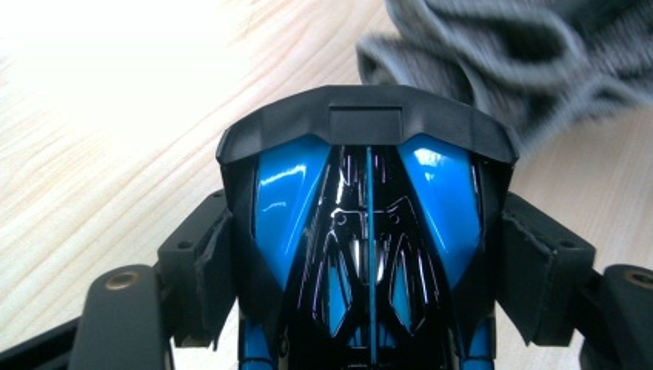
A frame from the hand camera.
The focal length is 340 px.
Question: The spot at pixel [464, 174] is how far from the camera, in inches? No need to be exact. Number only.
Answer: 3

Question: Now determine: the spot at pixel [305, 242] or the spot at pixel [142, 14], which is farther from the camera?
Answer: spot at pixel [142, 14]

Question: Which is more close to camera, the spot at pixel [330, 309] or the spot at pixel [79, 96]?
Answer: spot at pixel [330, 309]

